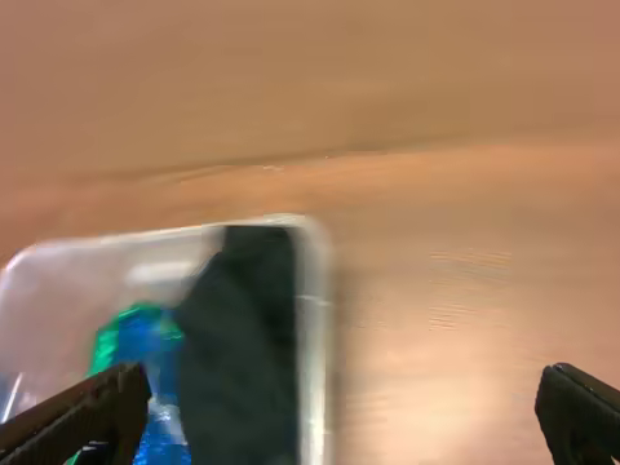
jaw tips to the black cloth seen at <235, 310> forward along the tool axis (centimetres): 19.3
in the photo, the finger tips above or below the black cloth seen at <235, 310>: below
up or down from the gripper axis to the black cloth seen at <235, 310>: down
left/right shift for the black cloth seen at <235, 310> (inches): 3.2 left
